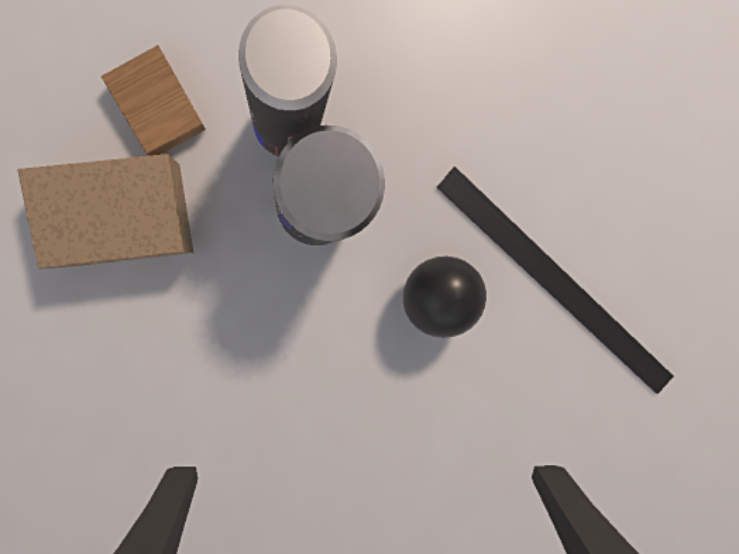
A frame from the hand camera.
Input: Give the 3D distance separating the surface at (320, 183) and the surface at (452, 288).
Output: About 133 mm.
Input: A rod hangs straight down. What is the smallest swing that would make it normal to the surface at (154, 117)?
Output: About 0 deg.
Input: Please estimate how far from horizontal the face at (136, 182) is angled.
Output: About 0 deg.
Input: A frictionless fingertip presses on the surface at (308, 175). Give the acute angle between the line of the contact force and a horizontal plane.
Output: About 90 deg.
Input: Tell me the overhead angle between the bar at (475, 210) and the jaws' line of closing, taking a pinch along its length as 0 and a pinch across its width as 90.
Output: About 40 deg.
